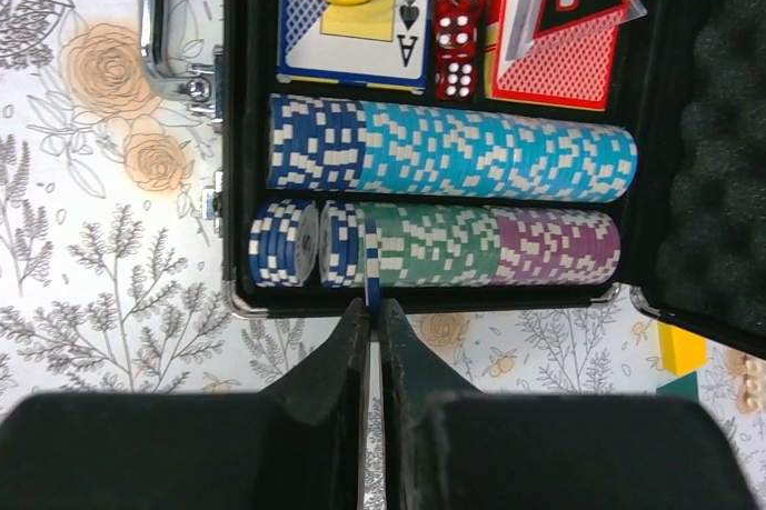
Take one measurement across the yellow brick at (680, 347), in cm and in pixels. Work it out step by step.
Real size ≈ 3.0 cm
Opposite edges: (661, 350), (706, 345)
Size in the image = sqrt((706 - 661)^2 + (350 - 345)^2) = 45 px
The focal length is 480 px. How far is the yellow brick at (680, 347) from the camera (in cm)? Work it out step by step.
Distance = focal length * real size / size in the image = 480 * 3.0 / 45 = 32.0 cm
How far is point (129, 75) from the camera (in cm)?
21.1
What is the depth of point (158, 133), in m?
0.219
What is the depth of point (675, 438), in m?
0.031
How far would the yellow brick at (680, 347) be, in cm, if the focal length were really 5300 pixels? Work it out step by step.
Distance = focal length * real size / size in the image = 5300 * 3.0 / 45 = 353.3 cm
